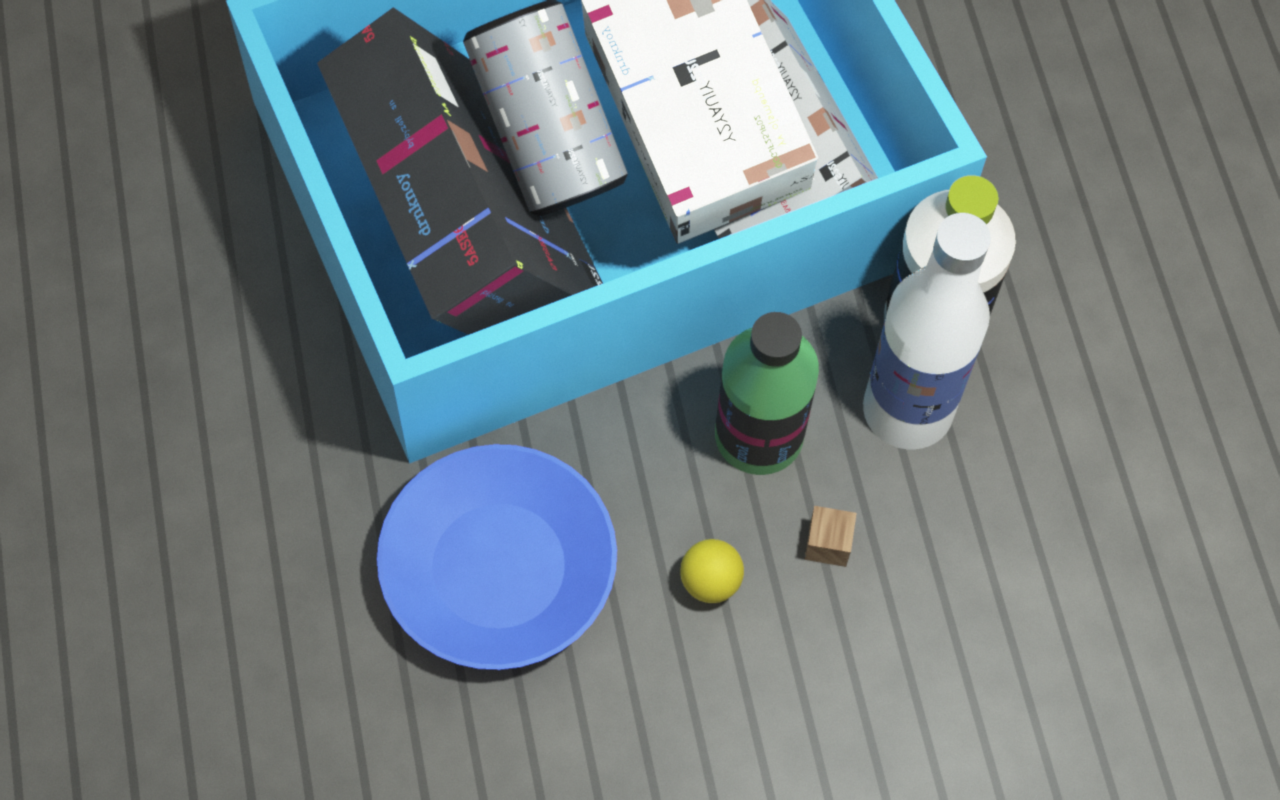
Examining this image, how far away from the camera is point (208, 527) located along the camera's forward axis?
1344 mm

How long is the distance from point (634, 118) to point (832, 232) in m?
0.146

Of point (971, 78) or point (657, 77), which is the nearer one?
point (657, 77)

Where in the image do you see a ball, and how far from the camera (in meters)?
(712,571), 1.297 meters

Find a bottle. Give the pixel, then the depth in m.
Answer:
[766,395], 1.268 m

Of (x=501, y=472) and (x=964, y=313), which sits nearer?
(x=964, y=313)

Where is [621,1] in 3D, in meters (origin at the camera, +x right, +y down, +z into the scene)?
(-0.011, -0.247, 1.309)

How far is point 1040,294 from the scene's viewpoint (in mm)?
1425

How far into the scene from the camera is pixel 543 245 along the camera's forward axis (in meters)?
1.316

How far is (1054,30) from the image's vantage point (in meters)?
1.515

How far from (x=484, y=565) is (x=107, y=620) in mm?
237

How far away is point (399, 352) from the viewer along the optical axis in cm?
126.5

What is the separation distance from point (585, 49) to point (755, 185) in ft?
0.864

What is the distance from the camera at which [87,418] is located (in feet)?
4.508

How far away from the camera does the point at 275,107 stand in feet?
4.381

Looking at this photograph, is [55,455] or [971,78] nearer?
[55,455]

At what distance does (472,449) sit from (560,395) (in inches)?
2.79

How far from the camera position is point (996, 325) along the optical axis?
4.642ft

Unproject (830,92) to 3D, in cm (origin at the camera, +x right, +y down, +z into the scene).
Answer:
(13.4, -21.7, 148.6)
